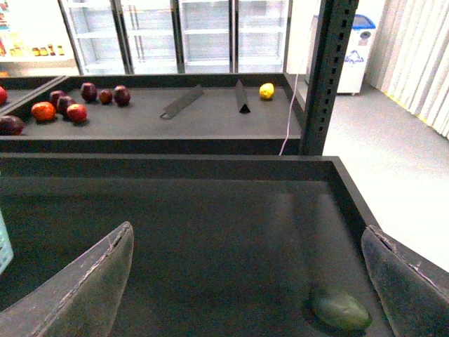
How much reach is still needed along the approach axis to get level with the green fruit at (334, 305)?
Answer:
Something like 201 millimeters.
What is the vertical displacement of the green fruit at (334, 305) from the gripper axis in the tool frame?
Answer:
337 millimeters down.
Does the green fruit at (334, 305) appear on the left or right relative to the tool tip?
Answer:
From what I can see, right.
